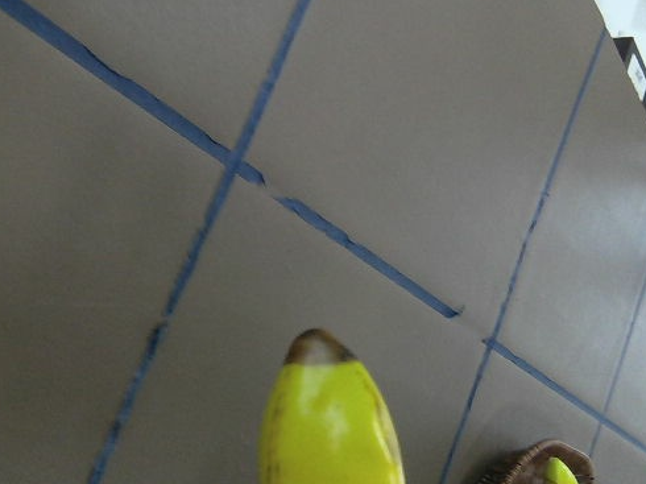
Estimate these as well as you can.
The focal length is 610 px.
camera depth of the spot at (63, 135):
30.7 cm
viewer distance to the spot at (100, 455):
35.2 cm
the spot at (344, 281) depth estimate:
48.2 cm
range to the spot at (83, 256):
32.5 cm
distance camera to the spot at (199, 451):
40.6 cm
the spot at (269, 245) z-depth:
42.0 cm
Distance (the spot at (63, 135), the spot at (83, 256)):
6.6 cm
